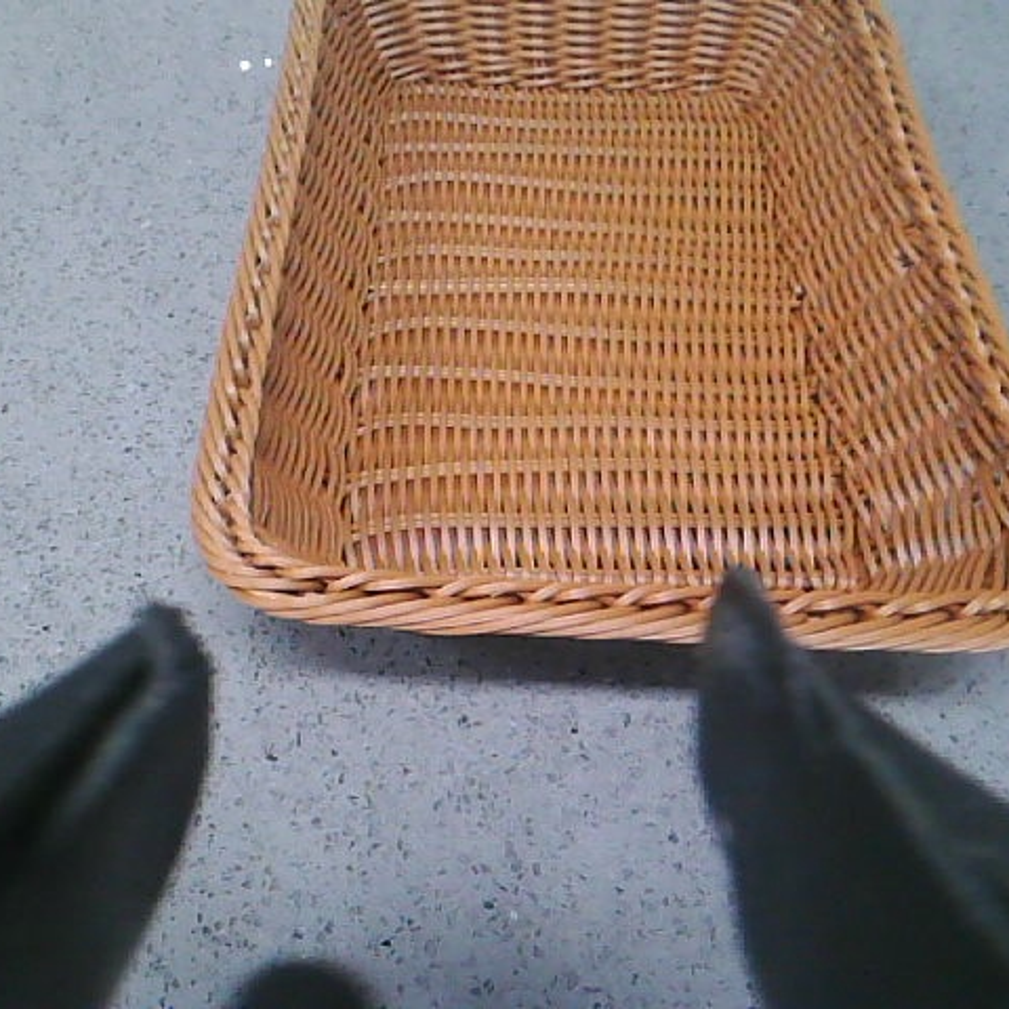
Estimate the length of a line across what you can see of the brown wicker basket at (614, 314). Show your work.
Real span ≈ 24.1 cm
Opposite edges: (232, 302), (1003, 329)
Apparent span = √((1003 − 232)² + (329 − 302)²) = 771 px
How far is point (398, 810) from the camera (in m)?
0.293
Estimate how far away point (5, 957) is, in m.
0.076
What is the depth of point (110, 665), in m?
0.095
